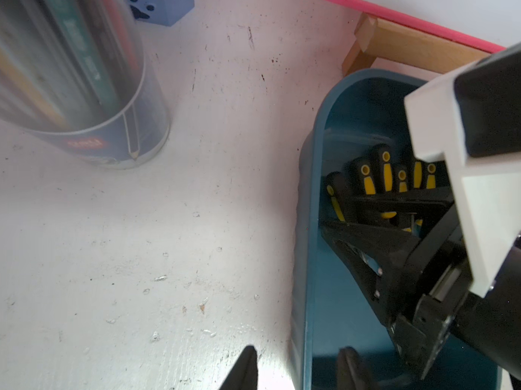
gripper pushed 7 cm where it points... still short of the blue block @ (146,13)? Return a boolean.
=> true
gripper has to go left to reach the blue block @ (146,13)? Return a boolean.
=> true
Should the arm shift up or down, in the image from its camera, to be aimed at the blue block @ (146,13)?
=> up
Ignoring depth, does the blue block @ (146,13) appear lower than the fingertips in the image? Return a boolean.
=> false
